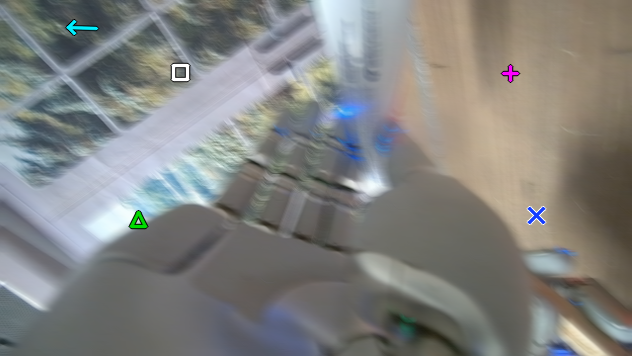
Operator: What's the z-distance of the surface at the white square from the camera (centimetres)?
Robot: 45cm
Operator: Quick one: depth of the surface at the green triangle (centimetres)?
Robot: 52cm
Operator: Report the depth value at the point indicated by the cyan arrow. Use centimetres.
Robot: 39cm
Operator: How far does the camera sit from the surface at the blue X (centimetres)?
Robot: 25cm
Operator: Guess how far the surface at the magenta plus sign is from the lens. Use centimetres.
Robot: 20cm
